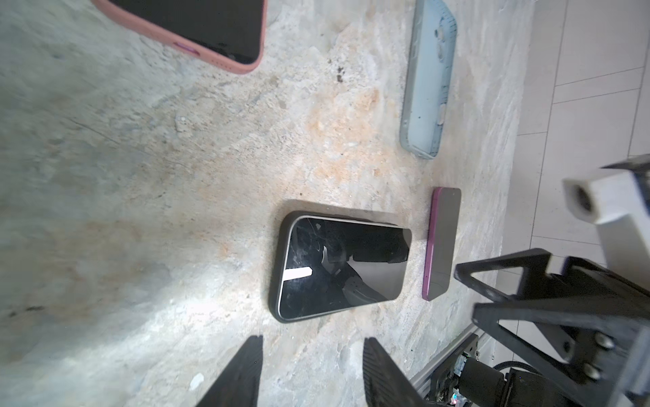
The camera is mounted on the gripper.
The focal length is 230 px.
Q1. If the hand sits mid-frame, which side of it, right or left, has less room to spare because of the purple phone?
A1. Right.

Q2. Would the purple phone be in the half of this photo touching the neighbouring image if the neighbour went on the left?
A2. No.

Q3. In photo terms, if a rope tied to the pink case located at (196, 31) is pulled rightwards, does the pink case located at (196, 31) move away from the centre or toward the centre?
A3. Toward the centre.

